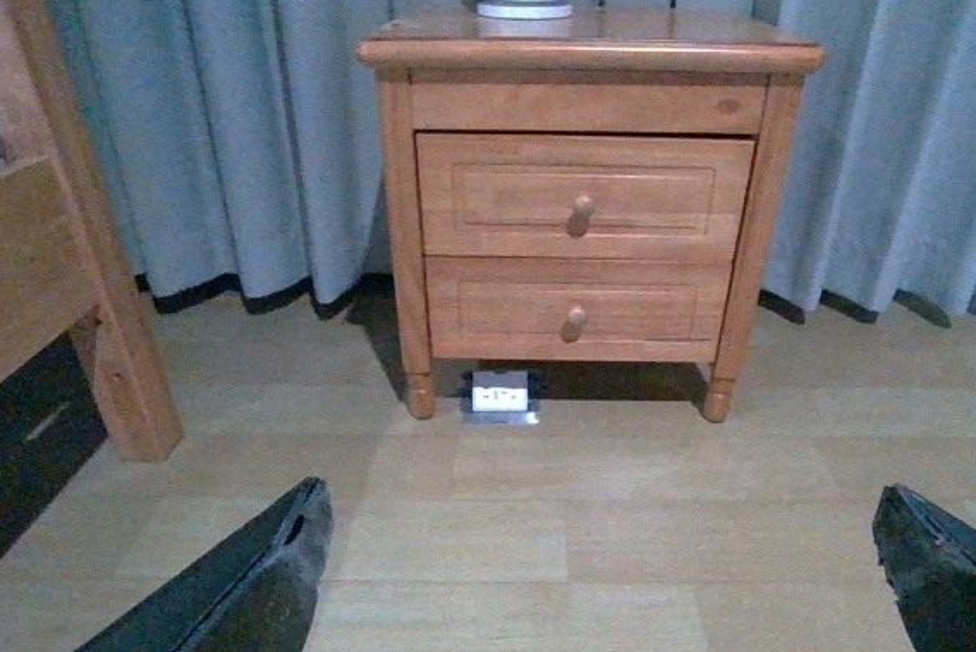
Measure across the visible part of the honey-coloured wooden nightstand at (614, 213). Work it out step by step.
Physical size ≈ 43.7 cm
Edge pixels: (388, 211), (773, 216)
Apparent size = √((773 − 388)² + (216 − 211)²) = 385 px
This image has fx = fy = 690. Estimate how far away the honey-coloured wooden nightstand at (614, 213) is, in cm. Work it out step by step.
Distance = focal length × physical size ÷ apparent size = 690 × 43.7 ÷ 385 = 78.3 cm
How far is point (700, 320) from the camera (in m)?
0.857
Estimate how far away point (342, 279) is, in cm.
113.0
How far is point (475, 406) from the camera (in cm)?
96.7
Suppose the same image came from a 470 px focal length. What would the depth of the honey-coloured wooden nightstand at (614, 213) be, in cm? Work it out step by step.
Distance = focal length × physical size ÷ apparent size = 470 × 43.7 ÷ 385 = 53.3 cm
